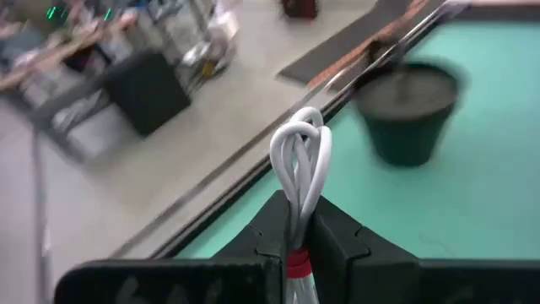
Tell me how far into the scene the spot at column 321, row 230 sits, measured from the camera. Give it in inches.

3.0

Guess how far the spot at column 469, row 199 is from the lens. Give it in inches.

11.5

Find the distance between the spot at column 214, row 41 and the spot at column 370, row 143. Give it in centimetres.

323.4

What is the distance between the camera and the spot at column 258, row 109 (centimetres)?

212.6

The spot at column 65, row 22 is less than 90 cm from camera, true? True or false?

False.

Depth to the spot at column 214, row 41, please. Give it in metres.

3.201

